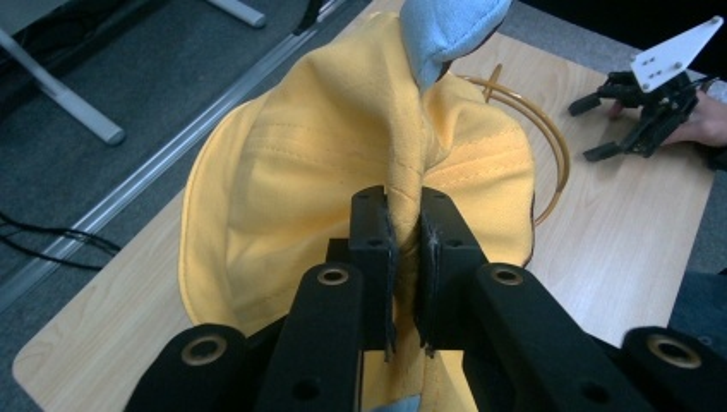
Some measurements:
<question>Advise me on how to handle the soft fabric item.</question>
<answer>Grip a fold of the fabric firmly but gently, and lift slowly so it doesn't snag or slip.</answer>
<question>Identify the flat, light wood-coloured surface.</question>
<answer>It is a tabletop.</answer>
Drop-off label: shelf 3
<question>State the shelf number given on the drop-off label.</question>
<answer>Shelf 3</answer>
<question>depth of the spot at <66, 297>
Reply in plain English.</question>
<answer>Along the camera's viewing axis, the spot at <66, 297> is 1063 millimetres out.</answer>
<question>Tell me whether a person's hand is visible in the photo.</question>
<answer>Yes, part of a person's hand is visible at the right.</answer>
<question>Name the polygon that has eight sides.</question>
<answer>An octagon</answer>
